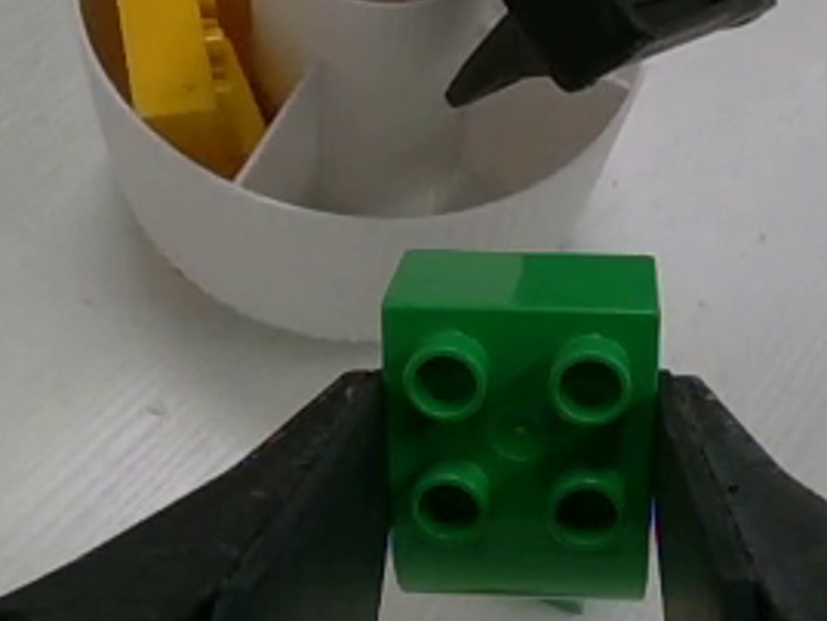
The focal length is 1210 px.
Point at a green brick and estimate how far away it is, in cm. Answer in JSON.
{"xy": [521, 438], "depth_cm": 13.9}
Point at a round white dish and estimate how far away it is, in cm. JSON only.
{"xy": [342, 278], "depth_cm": 29.4}
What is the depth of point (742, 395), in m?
0.380
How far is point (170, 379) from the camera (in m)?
0.345
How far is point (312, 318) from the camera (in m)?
0.318
